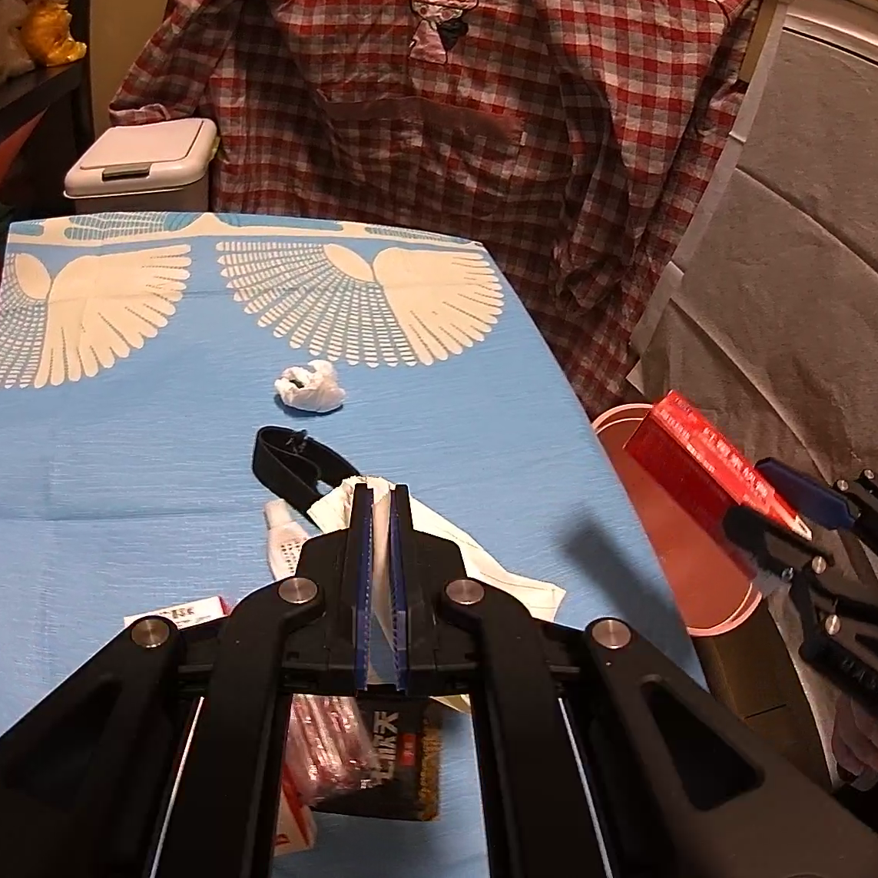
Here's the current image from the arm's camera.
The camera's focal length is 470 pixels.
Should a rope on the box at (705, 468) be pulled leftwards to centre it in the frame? yes
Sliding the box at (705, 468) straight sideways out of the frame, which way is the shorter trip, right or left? right
